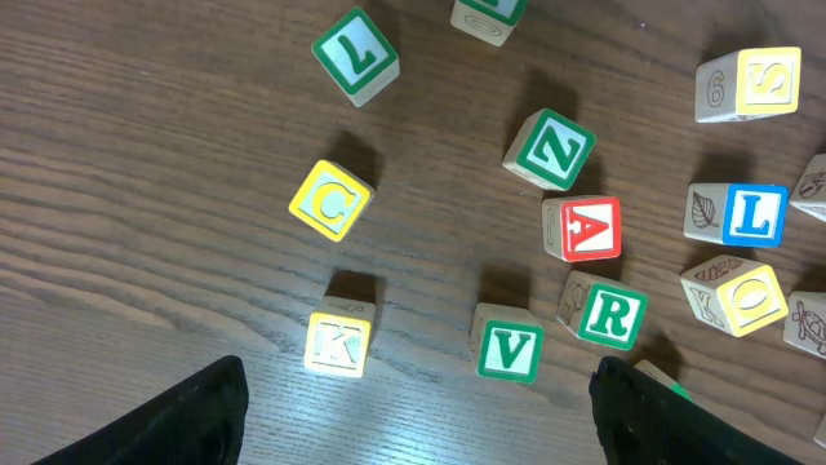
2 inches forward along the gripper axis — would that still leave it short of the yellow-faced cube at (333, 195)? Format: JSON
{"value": true}
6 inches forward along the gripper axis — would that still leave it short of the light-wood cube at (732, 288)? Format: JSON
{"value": false}
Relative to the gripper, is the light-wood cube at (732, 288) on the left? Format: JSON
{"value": false}
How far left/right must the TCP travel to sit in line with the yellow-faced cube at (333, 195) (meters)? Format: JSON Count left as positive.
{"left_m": 0.038}
